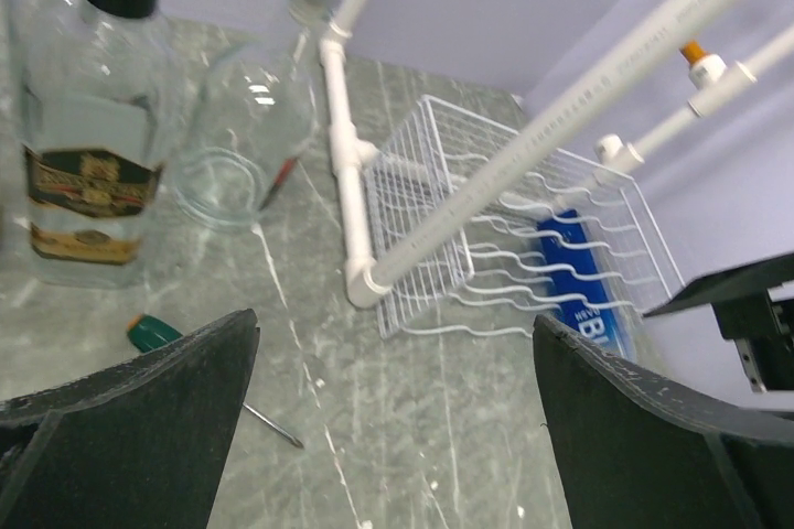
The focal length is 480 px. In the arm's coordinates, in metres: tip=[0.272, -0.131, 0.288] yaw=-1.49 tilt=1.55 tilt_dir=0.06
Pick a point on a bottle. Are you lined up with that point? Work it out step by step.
Bottle: pixel (100, 72)
Where the gripper would land, going straight down: (197, 491)
Gap right in the image ≈ -0.123 m
Gap up in the image ≈ 0.123 m
Image right, in the arm's axes = (cos(yaw), sin(yaw)) = (cos(-1.49), sin(-1.49)) = (0.081, -0.997)
Image up, in the arm's axes = (-sin(yaw), cos(yaw)) = (0.997, 0.081)
Move = gap right × image right + gap up × image up = -0.123 × (0.081, -0.997) + 0.123 × (0.997, 0.081) = (0.113, 0.133) m
Target = tip + move = (0.272, -0.131) + (0.113, 0.133) = (0.385, 0.002) m
Distance to move = √(0.113² + 0.133²) = 0.175 m
Lined up (within 0.02 m)? 0.175 ≥ 0.02, so no
